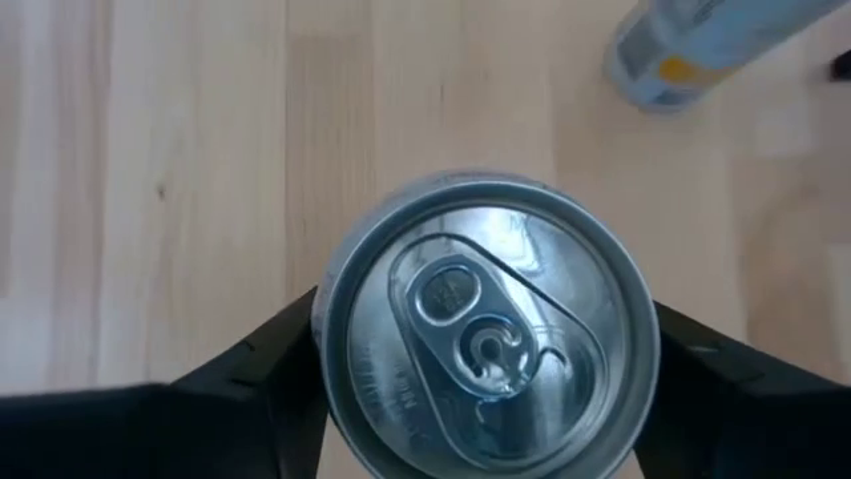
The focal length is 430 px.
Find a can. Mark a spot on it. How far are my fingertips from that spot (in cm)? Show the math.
Where the fingertips would meet: pixel (464, 310), depth ~ 10.9 cm
Can: pixel (486, 330), depth ~ 7.5 cm
Ahead = object depth - fingertip depth = 7.5 - 10.9 = -3.4 cm
Right of the fingertips ~ 0.0 cm
Down from the fingertips ~ -0.2 cm
Total distance = sqrt(ahead**2 + right**2 + down**2) = sqrt((-3.4)**2 + 0.0**2 + (-0.2)**2) = 3.4 cm
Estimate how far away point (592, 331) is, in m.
0.076
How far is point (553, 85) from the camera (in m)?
0.233
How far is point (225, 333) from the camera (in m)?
0.215
